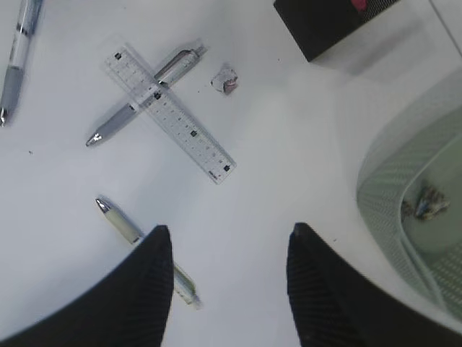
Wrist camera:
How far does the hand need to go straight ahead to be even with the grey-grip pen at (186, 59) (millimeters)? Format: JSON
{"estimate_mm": 259}
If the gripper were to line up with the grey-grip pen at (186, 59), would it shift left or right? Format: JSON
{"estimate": "left"}
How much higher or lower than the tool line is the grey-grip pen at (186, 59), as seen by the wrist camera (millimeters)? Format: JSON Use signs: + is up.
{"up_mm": 18}
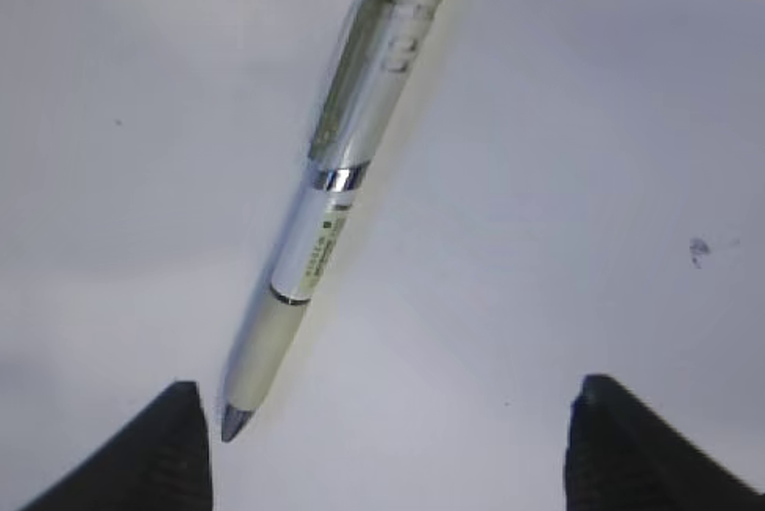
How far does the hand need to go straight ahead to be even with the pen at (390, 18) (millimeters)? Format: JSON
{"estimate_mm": 71}
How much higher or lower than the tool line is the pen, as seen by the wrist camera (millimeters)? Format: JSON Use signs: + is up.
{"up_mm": 48}
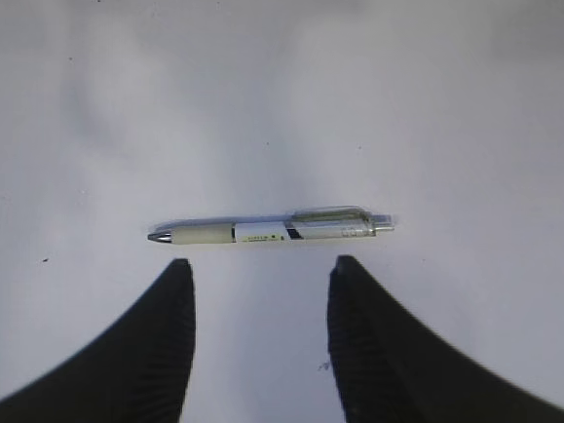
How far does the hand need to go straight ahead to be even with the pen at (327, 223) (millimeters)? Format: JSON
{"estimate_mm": 143}
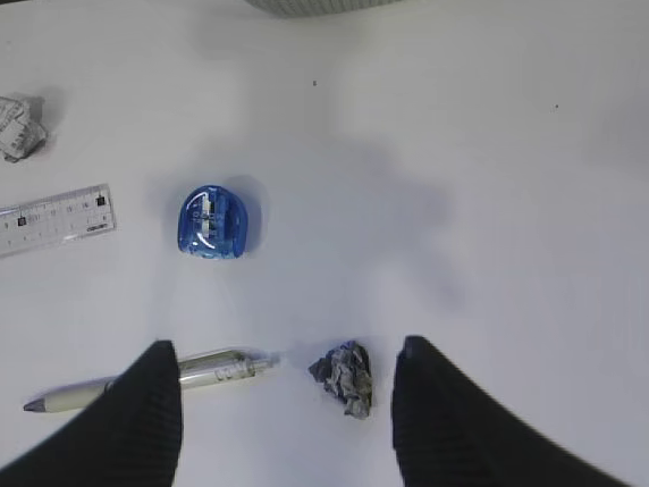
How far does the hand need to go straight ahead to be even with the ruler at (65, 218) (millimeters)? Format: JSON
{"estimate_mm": 217}
